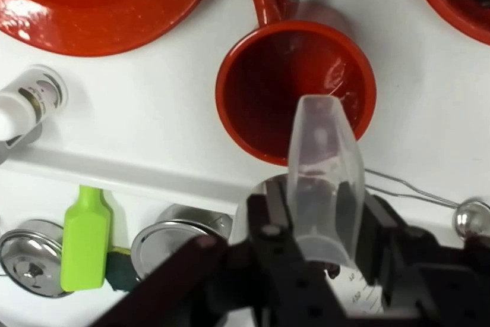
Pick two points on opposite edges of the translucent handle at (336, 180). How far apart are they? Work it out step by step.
Actual size ≈ 2.6 cm
Endpoints: (287, 177), (364, 182)
Size in the image = √((364 - 287)² + (182 - 177)²) = 77 px
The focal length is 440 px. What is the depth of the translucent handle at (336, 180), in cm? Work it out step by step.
Depth = focal length × actual size / size in the image = 440 × 2.6 / 77 = 14.9 cm
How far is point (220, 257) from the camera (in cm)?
11.4
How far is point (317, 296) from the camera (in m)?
0.093
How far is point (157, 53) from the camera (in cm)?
34.3
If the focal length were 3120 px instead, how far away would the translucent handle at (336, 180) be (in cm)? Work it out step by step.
Depth = focal length × actual size / size in the image = 3120 × 2.6 / 77 = 105.4 cm
